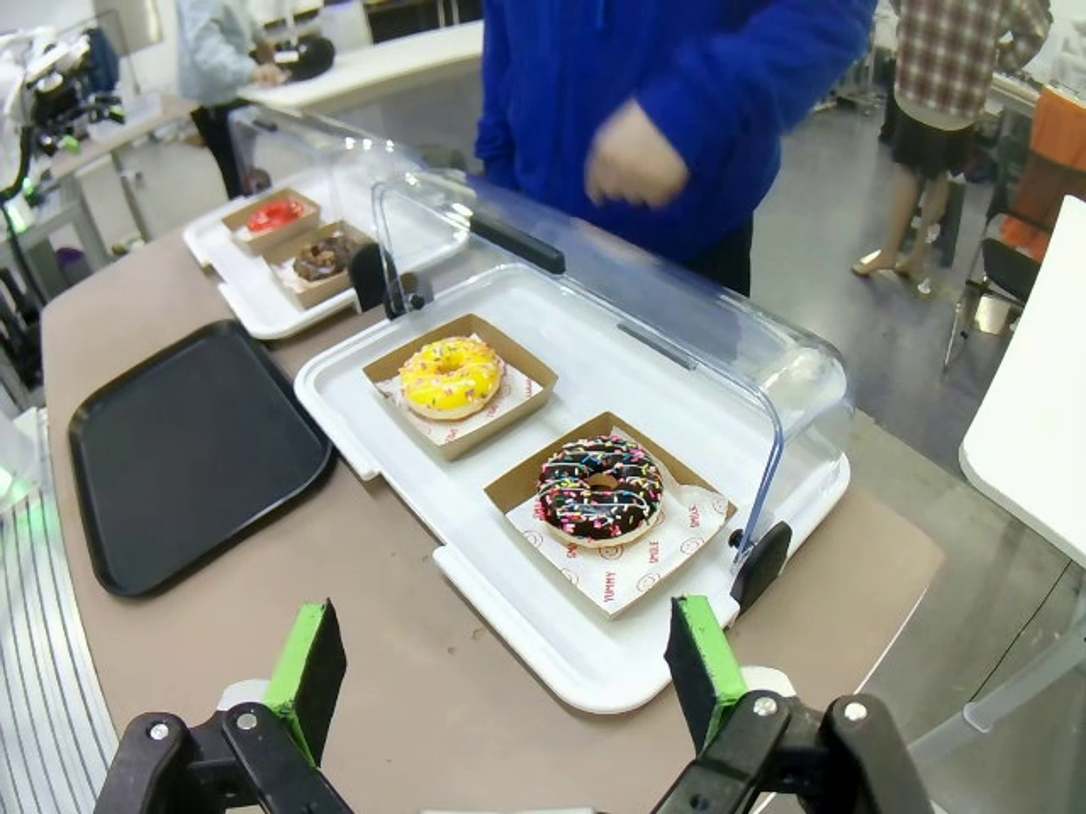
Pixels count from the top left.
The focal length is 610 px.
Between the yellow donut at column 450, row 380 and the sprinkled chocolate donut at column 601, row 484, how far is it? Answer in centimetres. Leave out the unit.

17.7

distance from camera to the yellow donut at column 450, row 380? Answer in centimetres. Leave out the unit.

53.9

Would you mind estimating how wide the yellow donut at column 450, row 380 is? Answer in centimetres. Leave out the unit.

9.1

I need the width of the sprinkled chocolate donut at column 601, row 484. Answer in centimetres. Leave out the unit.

9.0

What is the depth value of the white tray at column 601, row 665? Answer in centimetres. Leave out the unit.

38.2

